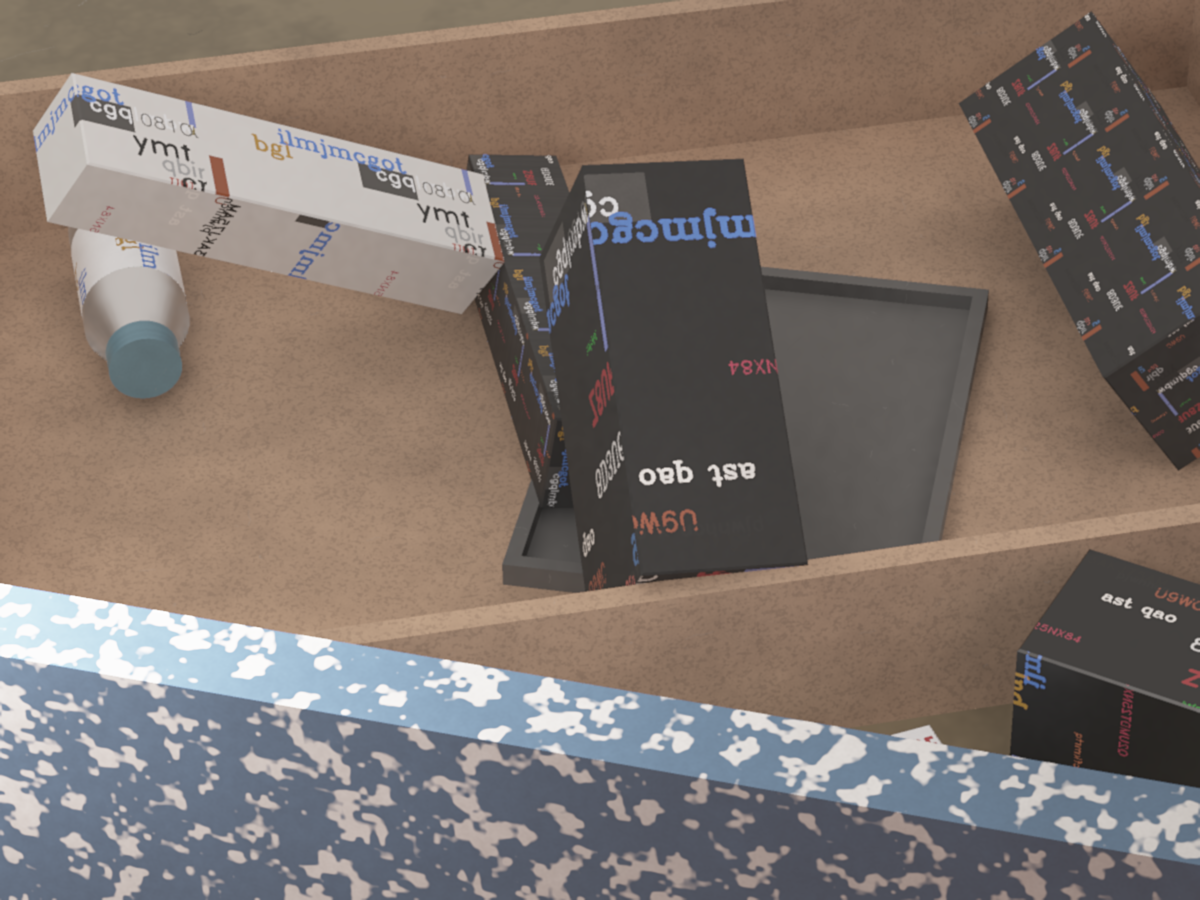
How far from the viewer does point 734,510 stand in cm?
135.3

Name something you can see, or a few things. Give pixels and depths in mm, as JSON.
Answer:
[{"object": "bottle", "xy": [131, 309], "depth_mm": 1542}]

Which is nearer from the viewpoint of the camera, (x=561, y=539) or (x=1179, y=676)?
(x=1179, y=676)

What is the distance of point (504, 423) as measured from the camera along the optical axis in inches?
60.65

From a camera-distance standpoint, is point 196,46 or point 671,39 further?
point 196,46

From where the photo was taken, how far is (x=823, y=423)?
1.533m

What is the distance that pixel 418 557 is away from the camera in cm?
147.3

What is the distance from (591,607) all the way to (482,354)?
265mm

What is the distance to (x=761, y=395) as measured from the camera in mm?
1371

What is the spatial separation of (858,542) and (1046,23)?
33.7 cm

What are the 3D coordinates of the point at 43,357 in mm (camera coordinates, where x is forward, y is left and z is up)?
(1581, 234, 39)

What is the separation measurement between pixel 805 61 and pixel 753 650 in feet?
1.336

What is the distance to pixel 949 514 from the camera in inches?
58.64

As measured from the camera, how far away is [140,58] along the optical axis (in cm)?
177.4

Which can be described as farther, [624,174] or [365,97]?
[365,97]

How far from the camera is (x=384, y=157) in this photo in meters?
1.538

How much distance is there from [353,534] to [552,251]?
14.1 centimetres

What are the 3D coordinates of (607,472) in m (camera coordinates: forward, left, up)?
(1.379, -0.003, -0.008)
